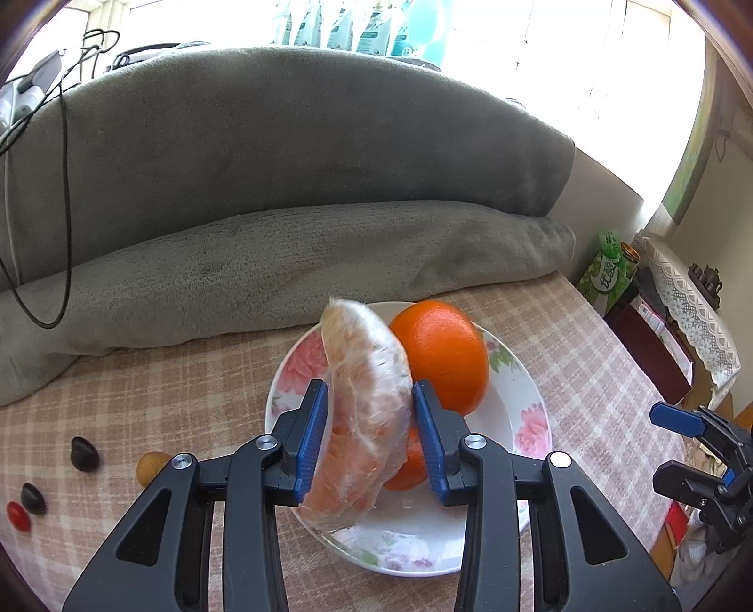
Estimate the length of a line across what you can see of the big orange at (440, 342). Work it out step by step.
Real size ≈ 7.1 cm
Opposite edges: (421, 301), (473, 411)
Size in the image = √((473 - 421)² + (411 - 301)²) = 122 px
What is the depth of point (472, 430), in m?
0.180
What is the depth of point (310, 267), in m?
0.212
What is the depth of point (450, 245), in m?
0.256
